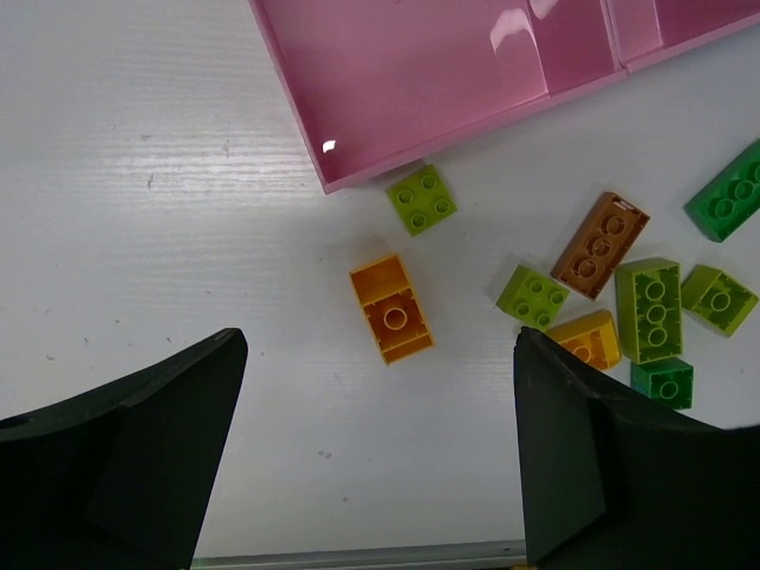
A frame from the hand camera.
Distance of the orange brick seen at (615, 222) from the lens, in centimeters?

It's about 29.9 centimeters away.

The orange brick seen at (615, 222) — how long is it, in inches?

About 2.6 inches, I think.

